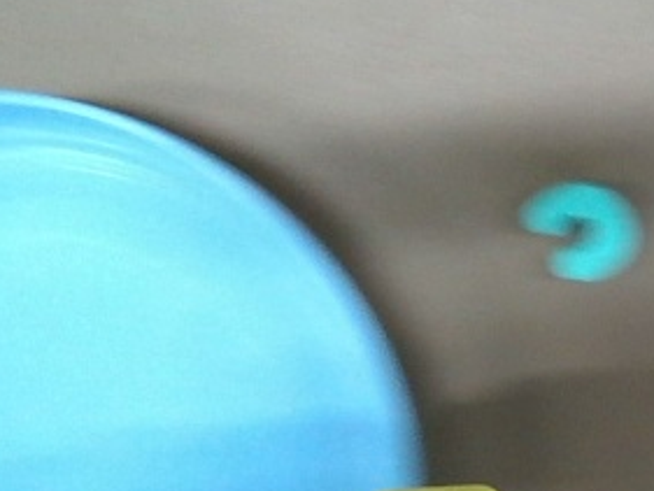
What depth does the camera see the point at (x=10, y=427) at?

265 mm.

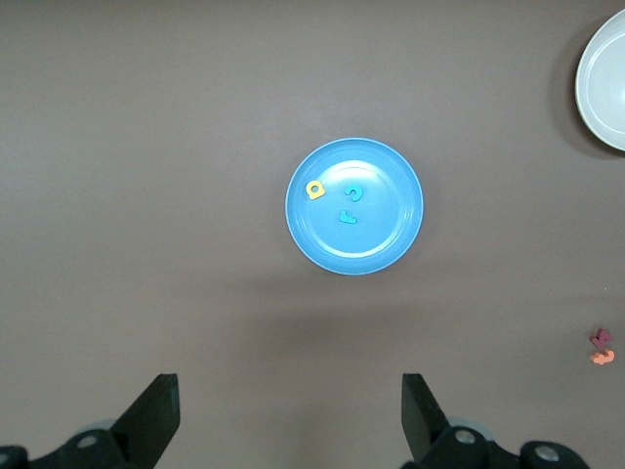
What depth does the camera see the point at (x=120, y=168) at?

574 mm.

